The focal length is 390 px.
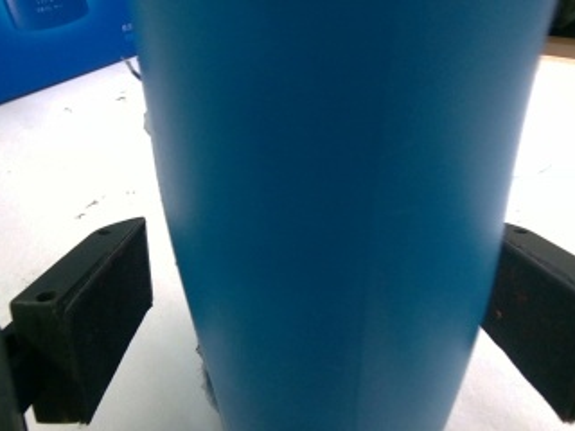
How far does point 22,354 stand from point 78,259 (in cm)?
2.0

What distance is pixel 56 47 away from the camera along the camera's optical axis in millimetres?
331

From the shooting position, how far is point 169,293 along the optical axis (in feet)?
0.516

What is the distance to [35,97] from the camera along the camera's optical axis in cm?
32.3

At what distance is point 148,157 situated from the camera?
24.0cm

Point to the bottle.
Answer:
[340, 180]

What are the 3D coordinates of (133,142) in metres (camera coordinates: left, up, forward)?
(0.102, 0.048, 0.254)

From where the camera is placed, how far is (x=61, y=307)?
2.39 inches

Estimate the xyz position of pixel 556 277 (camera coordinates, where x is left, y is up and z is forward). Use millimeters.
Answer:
(-48, -11, 71)

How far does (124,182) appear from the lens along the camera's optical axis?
8.62 inches

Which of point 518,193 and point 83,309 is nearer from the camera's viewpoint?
point 83,309

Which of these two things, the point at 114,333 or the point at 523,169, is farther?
the point at 523,169

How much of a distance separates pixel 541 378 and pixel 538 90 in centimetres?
28.5

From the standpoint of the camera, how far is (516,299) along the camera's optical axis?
0.080 m

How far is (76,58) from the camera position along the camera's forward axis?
0.348 m

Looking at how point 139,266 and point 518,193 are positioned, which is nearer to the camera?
point 139,266

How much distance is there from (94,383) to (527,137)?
0.862 ft
